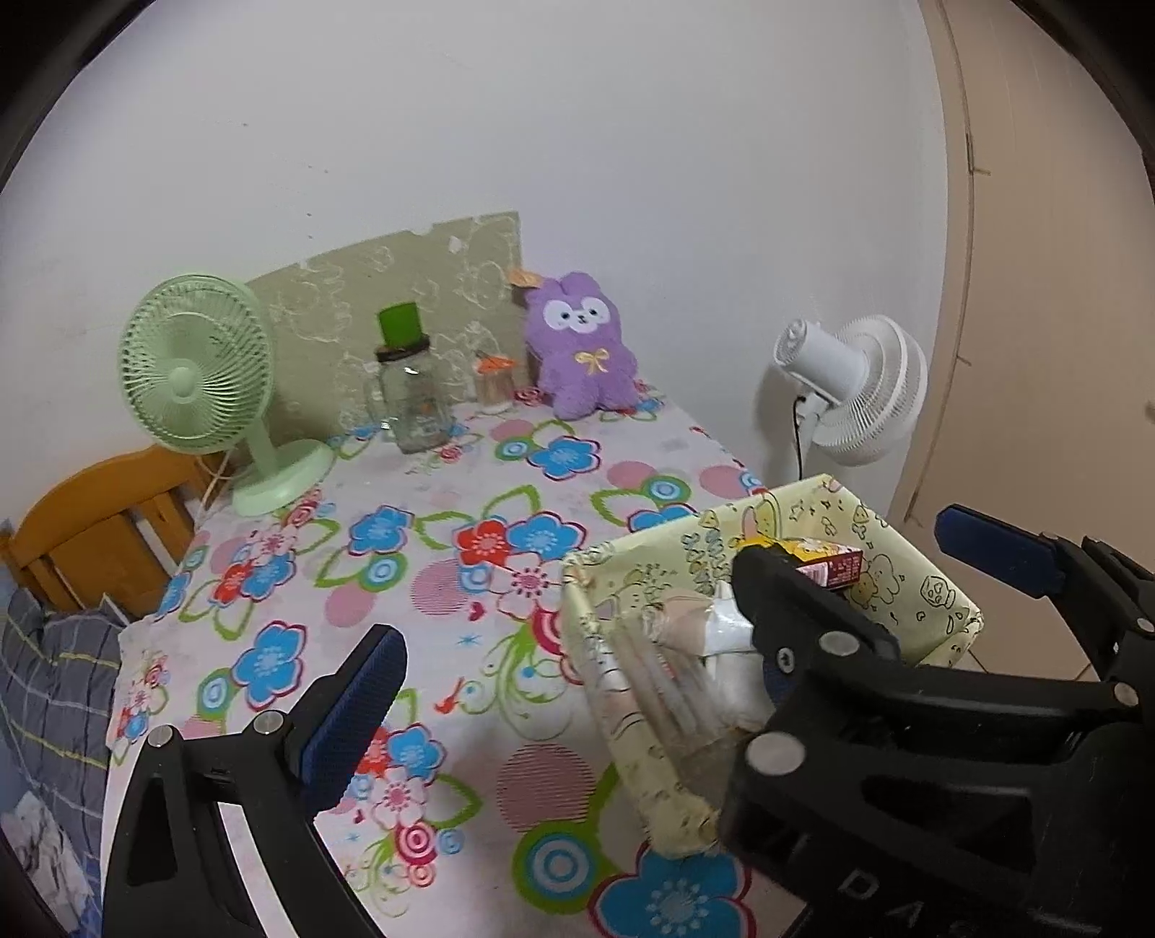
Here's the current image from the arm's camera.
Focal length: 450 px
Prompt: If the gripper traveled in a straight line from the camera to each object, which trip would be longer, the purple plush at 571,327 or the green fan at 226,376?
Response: The purple plush

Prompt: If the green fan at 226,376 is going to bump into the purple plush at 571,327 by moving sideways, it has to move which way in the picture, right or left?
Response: Right

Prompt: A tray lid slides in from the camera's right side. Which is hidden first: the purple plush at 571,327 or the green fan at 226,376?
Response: The purple plush

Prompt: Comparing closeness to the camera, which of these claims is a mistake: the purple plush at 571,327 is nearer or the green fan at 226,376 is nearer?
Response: The purple plush is nearer

